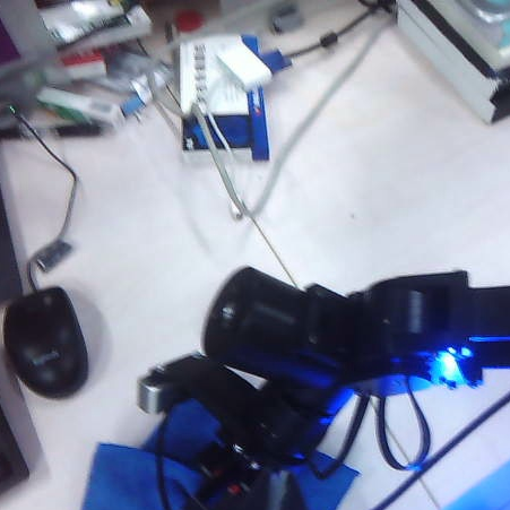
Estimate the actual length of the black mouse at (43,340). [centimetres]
10cm, roughly.

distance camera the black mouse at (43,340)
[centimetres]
I'd say 45cm.

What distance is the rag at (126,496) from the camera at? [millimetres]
I'd say 411mm.

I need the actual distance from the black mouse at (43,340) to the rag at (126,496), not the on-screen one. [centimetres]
Straight line: 15cm.

